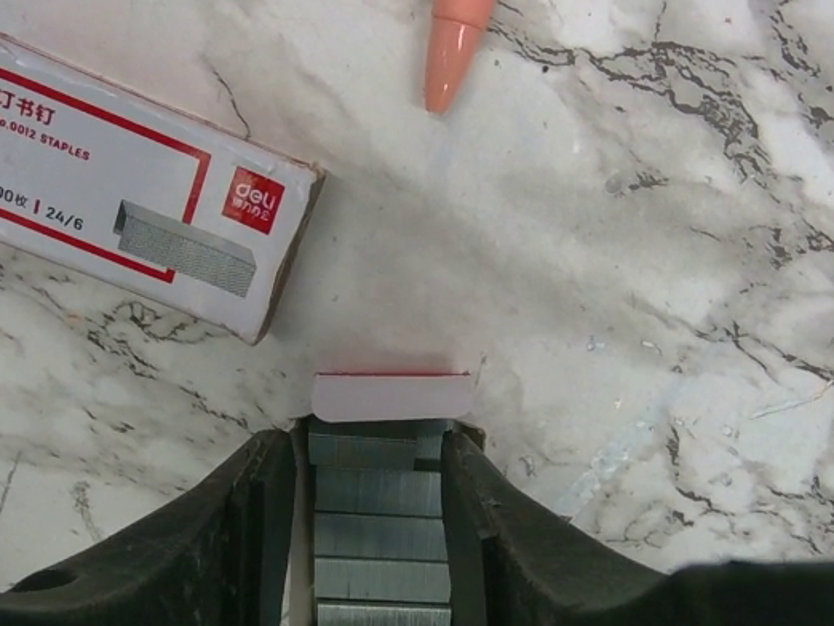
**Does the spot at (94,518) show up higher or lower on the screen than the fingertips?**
Lower

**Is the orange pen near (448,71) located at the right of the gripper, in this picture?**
Yes

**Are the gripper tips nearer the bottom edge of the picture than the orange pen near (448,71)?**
Yes

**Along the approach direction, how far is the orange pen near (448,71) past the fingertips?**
About 0.044 meters

